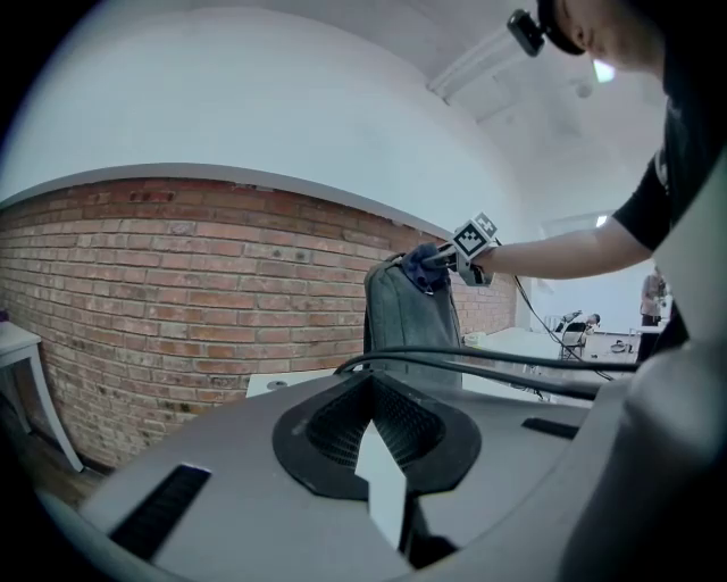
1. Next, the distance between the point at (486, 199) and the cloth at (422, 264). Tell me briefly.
It's about 1076 millimeters.
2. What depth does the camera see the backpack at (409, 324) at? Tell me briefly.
366 millimeters or so.
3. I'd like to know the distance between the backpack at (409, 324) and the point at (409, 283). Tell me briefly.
Straight line: 108 millimeters.
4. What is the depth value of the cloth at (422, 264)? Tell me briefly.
I'd say 441 millimeters.
